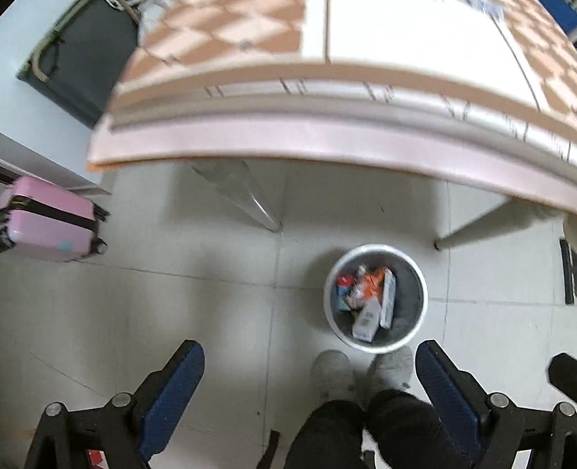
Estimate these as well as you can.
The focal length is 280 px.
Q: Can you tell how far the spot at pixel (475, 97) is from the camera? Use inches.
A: 6.8 inches
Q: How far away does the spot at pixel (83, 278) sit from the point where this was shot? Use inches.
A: 38.4 inches
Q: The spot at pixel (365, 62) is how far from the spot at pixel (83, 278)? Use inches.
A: 51.4 inches
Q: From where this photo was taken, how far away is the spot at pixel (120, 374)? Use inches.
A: 34.4 inches
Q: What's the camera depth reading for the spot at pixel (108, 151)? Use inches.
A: 8.6 inches
